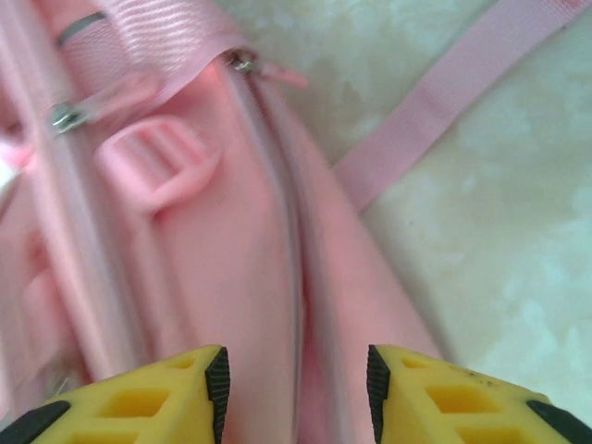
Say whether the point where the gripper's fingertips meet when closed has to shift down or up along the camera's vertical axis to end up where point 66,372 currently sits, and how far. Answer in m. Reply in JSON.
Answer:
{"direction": "down", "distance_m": 0.021}

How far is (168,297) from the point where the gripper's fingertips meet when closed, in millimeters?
69

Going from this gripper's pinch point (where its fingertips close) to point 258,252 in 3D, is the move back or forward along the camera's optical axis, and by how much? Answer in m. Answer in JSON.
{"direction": "forward", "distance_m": 0.054}

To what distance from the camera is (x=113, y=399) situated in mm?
68

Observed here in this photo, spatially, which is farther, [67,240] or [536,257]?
[536,257]

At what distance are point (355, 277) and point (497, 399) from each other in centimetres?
9.7

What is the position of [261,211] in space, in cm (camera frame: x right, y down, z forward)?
(-1.4, -0.6, 14.9)

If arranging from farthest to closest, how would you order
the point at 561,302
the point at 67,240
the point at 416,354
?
the point at 561,302 > the point at 67,240 > the point at 416,354

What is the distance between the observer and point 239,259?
0.481 feet

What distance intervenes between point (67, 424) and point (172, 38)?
0.147 metres

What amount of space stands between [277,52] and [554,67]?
0.435 feet

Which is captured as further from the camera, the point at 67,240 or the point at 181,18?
the point at 181,18

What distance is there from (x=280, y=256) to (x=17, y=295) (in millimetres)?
106

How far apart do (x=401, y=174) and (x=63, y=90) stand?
0.151 metres

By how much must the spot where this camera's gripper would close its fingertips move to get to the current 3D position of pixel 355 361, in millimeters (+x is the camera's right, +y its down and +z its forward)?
(25, 22, 61)

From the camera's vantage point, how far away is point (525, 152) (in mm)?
155

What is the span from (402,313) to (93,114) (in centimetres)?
15.4

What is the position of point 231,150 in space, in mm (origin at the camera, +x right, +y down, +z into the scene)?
(-27, -31, 151)

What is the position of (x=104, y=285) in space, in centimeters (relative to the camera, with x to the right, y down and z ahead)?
(-6.8, 2.1, 12.9)

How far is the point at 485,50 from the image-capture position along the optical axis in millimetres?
160

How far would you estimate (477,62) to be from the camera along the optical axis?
161 millimetres

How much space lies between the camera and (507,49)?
0.512 feet

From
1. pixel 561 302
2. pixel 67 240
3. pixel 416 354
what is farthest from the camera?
pixel 561 302

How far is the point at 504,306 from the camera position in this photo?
160 mm

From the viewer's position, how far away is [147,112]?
15.3 centimetres

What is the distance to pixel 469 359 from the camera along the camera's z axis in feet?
0.546
